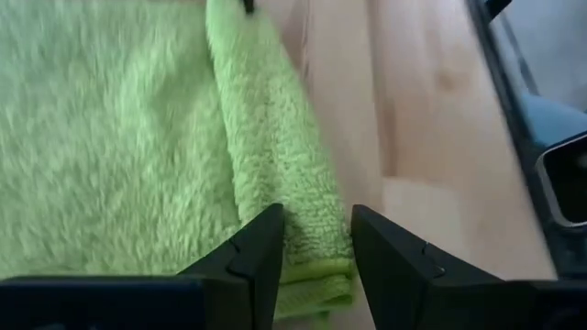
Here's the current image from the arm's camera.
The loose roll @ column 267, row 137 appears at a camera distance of 4.7 in.
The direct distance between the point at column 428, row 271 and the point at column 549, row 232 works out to 5.8 in.
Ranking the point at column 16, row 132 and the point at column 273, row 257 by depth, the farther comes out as the point at column 16, row 132.
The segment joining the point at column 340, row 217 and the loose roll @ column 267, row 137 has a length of 1.7 in.
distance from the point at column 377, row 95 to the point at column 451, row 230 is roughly 3.2 in
